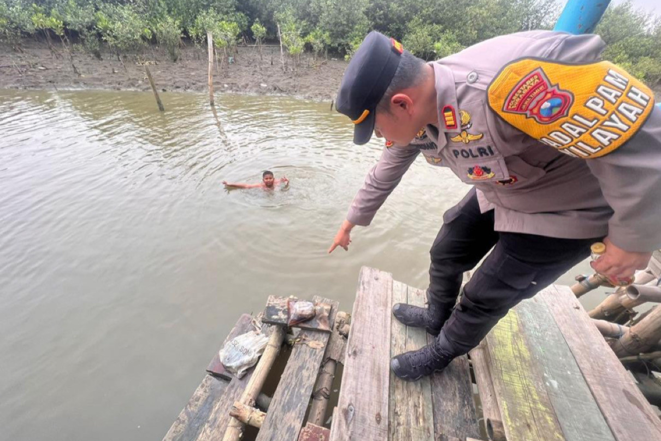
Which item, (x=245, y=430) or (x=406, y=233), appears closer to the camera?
(x=245, y=430)

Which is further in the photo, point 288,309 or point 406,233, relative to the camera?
point 406,233

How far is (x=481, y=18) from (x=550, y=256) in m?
23.7

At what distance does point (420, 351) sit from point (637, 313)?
9.87ft

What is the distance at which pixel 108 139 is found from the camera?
7918 millimetres

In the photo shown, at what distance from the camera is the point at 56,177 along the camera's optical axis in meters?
6.04

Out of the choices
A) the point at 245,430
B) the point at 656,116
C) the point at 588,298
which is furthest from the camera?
the point at 588,298

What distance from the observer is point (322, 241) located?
451cm

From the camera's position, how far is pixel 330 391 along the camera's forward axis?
2143 mm

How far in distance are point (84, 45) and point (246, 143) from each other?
1814 centimetres

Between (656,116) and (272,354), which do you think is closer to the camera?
(656,116)

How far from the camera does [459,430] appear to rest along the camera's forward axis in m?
1.63

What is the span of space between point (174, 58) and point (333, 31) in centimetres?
993

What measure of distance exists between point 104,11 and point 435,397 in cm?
2578

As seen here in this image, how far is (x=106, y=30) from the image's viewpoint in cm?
1612

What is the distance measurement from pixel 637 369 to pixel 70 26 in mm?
26984

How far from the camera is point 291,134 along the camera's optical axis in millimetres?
8664

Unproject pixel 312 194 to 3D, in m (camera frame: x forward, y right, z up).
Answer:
(5.78, -0.35, 0.51)

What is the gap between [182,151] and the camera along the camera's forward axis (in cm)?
737

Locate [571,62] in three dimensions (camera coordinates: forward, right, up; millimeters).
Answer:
(840, 681, 447)

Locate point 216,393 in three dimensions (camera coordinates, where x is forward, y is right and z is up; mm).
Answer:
(2281, -876, -1331)

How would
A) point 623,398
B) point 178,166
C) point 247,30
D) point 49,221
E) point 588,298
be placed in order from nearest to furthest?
point 623,398 → point 588,298 → point 49,221 → point 178,166 → point 247,30

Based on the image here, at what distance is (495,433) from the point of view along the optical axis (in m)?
1.59
